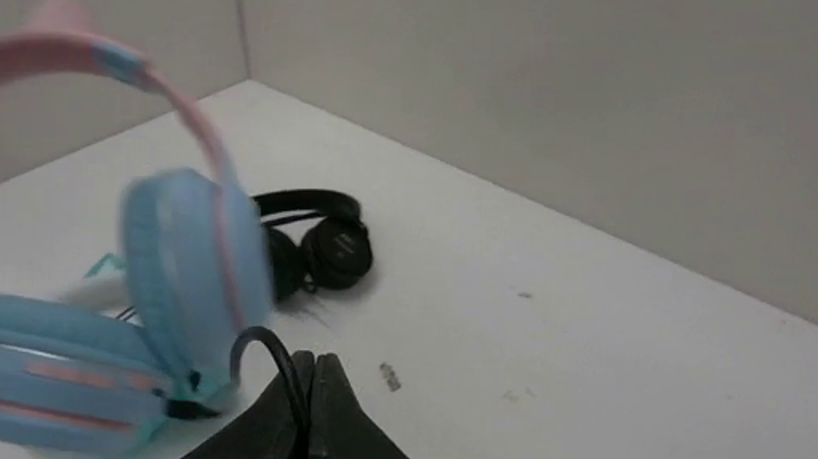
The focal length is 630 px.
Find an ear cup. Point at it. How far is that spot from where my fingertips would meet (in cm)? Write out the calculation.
Where the fingertips would meet: pixel (314, 367), depth ≈ 14.9 cm
Ear cup: pixel (336, 247), depth ≈ 58.7 cm
Ahead = object depth - fingertip depth = 58.7 - 14.9 = 43.8 cm
Right of the fingertips ≈ 0.4 cm
Down from the fingertips ≈ -5.6 cm
Distance = sqrt(ahead^2 + right^2 + down^2) = sqrt(43.8^2 + 0.4^2 + (-5.6)^2) = 44.2 cm
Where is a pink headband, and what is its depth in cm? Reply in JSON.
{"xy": [53, 43], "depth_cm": 29.0}
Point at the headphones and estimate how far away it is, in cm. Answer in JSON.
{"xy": [53, 375], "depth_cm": 23.6}
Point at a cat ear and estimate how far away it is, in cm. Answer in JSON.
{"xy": [60, 11], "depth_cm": 30.9}
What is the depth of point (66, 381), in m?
0.238
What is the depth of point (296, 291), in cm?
58.5
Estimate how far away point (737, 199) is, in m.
0.557
